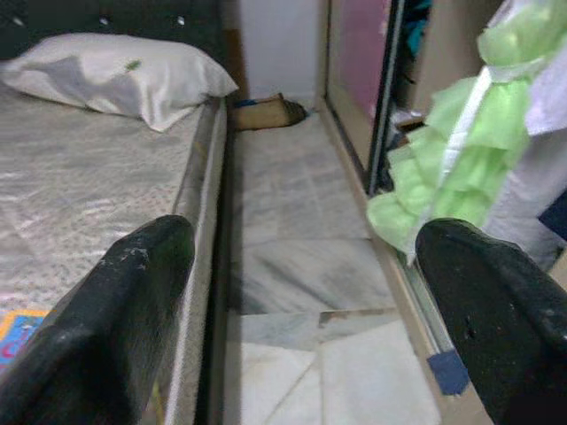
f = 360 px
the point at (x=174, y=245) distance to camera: 9 centimetres
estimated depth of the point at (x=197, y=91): 99 centimetres
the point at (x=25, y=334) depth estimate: 43 centimetres
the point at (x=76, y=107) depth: 101 centimetres
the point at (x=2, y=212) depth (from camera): 65 centimetres
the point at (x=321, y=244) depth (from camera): 108 centimetres
